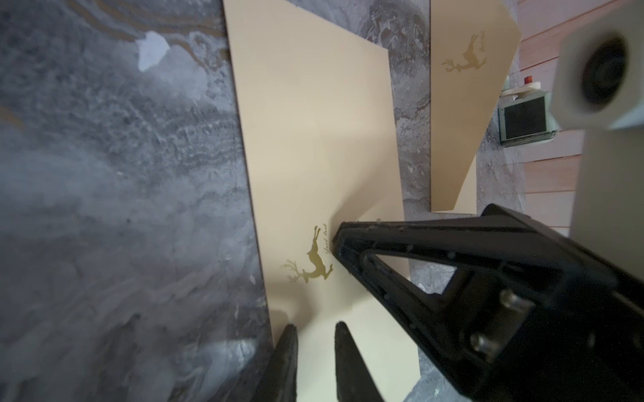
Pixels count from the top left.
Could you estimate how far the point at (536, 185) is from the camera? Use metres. Around 0.480m
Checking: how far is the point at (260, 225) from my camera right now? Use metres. Around 0.090m
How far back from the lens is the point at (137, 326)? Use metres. Around 0.065m
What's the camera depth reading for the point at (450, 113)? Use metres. Around 0.179m
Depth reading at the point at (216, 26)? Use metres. Around 0.080m
